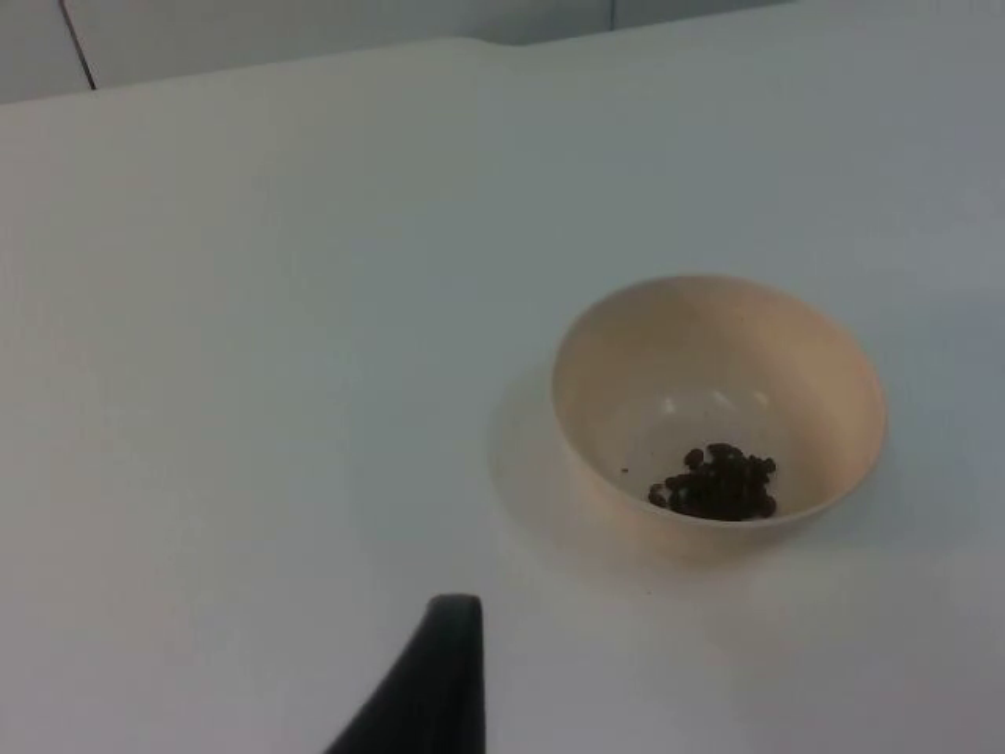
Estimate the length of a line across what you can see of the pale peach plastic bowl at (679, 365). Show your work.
True span ≈ 14.5 cm
Opposite edges: (553, 402), (883, 402)
Span in pixels = 883 - 553 = 330 px
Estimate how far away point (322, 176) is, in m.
0.633
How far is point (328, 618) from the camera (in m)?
0.430
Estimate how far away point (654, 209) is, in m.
0.612
